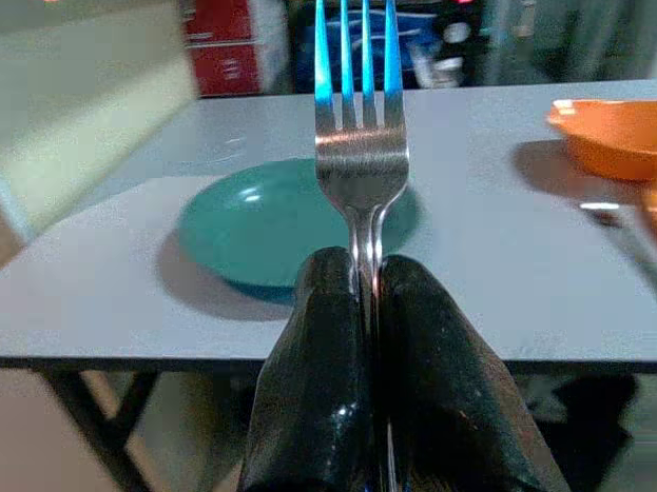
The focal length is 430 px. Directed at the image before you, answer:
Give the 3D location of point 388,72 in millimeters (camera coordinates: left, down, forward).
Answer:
(-17, -49, 119)

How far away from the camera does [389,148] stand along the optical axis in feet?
0.370

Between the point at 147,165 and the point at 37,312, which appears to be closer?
the point at 37,312

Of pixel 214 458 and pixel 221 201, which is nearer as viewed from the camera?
pixel 221 201

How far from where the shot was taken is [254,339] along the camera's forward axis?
301 mm

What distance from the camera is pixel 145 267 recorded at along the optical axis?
1.253 feet

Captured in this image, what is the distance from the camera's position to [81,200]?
20.12 inches

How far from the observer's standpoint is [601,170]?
1.475 feet

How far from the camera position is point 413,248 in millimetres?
371

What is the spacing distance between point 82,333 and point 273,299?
14.6 cm

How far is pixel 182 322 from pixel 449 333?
0.950ft

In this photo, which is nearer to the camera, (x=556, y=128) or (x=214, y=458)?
(x=556, y=128)

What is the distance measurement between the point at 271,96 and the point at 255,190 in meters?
0.465

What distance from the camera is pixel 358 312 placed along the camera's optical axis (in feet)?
0.238

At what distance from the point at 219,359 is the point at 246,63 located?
72.0 centimetres

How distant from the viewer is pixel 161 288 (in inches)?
14.04

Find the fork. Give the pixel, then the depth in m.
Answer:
(360, 151), 0.113 m

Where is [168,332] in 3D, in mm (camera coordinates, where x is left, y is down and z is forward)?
(118, 64, 315)
